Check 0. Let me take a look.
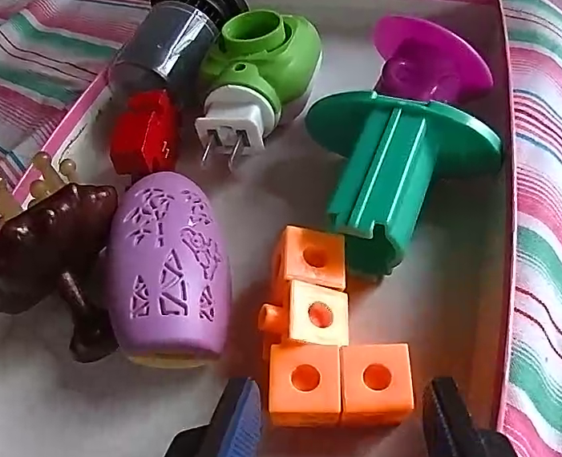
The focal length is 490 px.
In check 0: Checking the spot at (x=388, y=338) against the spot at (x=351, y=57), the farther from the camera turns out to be the spot at (x=351, y=57).
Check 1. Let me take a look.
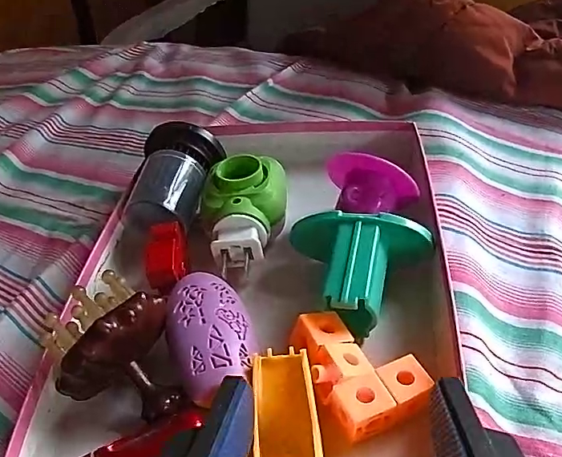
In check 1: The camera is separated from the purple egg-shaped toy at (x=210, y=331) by 0.213 m.
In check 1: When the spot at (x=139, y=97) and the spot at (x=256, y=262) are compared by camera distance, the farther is the spot at (x=139, y=97).
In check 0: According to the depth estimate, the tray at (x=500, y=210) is 0.156 m from the camera.
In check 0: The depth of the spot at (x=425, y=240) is 0.175 m.
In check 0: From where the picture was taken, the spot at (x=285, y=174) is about 0.204 m away.
